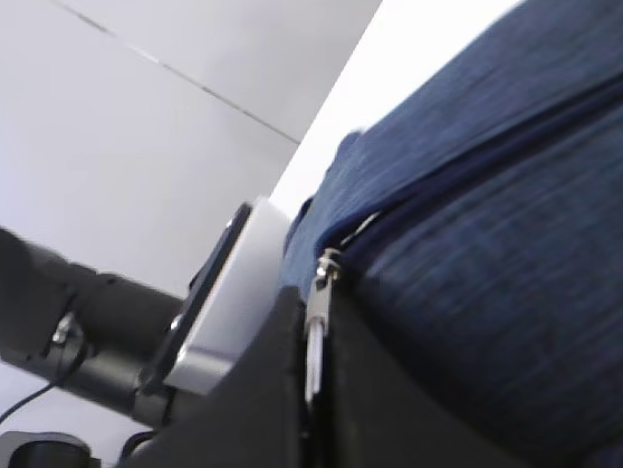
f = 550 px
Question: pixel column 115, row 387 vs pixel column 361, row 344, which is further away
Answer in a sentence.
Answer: Of pixel column 115, row 387 and pixel column 361, row 344, the one sitting further away is pixel column 115, row 387.

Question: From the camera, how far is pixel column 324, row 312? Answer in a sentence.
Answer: The scene depth at pixel column 324, row 312 is 10.2 centimeters.

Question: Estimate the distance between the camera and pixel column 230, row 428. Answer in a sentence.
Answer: Pixel column 230, row 428 appears at a camera distance of 6.9 centimeters.

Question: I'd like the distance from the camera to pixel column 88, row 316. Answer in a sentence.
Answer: The z-distance from the camera to pixel column 88, row 316 is 28.2 centimeters.

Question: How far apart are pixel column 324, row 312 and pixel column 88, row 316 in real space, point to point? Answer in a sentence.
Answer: Between pixel column 324, row 312 and pixel column 88, row 316, the distance is 21.5 centimeters.

